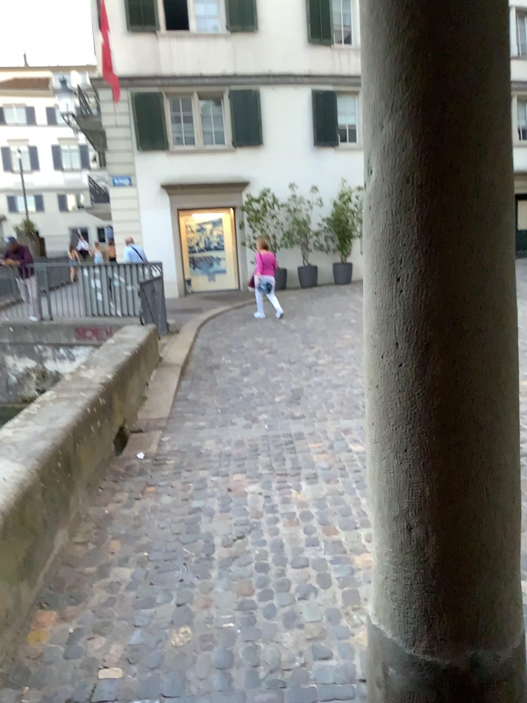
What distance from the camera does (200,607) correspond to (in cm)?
245

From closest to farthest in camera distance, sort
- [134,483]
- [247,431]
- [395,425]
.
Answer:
[395,425] → [134,483] → [247,431]

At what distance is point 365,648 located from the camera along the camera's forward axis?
1.76 meters

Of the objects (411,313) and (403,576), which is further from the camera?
(403,576)

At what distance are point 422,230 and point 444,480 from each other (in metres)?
0.59

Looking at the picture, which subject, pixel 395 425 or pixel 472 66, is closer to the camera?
pixel 472 66

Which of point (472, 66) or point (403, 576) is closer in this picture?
point (472, 66)

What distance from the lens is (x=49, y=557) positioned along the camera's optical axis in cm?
282

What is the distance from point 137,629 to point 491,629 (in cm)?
147

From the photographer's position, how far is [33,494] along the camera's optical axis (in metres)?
2.63

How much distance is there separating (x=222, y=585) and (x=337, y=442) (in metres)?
1.86

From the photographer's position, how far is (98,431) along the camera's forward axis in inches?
165

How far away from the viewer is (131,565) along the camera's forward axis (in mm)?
2855

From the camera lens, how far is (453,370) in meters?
1.34

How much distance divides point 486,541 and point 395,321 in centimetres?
58

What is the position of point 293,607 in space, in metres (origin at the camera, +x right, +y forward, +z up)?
(0.13, 2.40, -1.09)

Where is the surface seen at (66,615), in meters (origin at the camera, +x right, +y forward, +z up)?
(-0.84, 2.48, -1.16)

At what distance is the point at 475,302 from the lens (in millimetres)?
1322

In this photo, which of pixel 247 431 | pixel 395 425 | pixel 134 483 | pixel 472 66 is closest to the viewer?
pixel 472 66

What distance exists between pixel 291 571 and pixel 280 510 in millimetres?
648

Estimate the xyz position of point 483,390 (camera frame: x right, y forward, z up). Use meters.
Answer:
(0.51, 1.35, -0.11)

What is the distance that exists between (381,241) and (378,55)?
416 mm

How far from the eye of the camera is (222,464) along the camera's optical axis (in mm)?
4137
